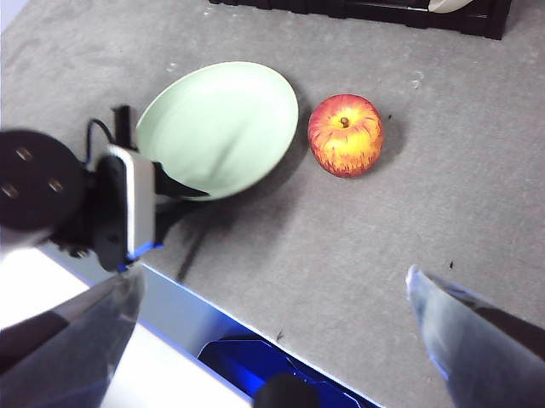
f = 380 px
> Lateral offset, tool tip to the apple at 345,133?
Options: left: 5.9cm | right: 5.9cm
right: 5.9cm
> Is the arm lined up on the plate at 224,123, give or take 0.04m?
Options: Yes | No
No
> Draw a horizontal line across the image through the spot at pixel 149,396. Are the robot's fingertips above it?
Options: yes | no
yes
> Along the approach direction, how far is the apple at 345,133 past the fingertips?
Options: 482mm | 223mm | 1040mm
223mm
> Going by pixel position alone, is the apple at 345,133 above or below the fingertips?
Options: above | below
above
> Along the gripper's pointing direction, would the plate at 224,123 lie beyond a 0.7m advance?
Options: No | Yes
No
